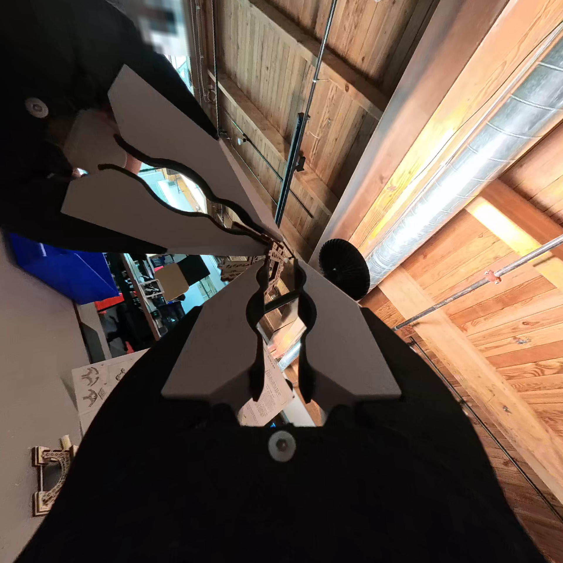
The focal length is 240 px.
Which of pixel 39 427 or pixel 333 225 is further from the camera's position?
pixel 333 225

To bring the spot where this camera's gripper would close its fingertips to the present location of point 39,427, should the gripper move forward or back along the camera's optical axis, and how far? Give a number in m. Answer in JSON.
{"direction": "forward", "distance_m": 0.209}

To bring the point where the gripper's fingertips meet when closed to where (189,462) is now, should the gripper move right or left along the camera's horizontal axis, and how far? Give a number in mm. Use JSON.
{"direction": "left", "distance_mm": 18}

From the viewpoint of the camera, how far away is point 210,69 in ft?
14.909

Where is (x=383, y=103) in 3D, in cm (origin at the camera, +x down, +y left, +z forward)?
(-164.5, -93.9, 217.7)

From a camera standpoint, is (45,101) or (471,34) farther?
(471,34)

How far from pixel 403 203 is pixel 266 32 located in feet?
10.719

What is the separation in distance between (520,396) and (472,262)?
4.696 ft

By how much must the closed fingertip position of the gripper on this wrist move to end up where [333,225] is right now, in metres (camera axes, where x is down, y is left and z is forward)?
(-0.534, -0.511, 2.179)

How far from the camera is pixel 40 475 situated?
32.2 centimetres

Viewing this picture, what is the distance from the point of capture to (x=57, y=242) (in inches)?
3.74

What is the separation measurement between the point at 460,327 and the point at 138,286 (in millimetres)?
3265

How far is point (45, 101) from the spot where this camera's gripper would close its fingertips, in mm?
118

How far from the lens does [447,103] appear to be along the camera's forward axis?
4.841ft

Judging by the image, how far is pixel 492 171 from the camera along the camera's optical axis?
1.284 m

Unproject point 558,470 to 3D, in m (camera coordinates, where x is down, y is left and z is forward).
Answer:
(1.638, -2.404, 2.051)

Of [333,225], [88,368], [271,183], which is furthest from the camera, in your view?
[271,183]

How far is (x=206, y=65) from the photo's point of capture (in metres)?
4.533

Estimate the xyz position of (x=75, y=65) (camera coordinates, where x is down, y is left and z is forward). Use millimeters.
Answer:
(-76, 73, 83)

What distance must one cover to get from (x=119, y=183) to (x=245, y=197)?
0.054 m

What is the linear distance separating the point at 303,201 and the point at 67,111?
416.1 centimetres

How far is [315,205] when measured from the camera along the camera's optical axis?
3823 millimetres

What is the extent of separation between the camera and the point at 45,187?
0.089 metres

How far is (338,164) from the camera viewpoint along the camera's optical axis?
3.100 metres

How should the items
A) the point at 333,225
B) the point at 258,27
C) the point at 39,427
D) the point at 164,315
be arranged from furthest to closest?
the point at 258,27 → the point at 164,315 → the point at 333,225 → the point at 39,427

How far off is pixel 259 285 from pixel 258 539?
0.080 meters

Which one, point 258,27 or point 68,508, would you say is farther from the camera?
point 258,27
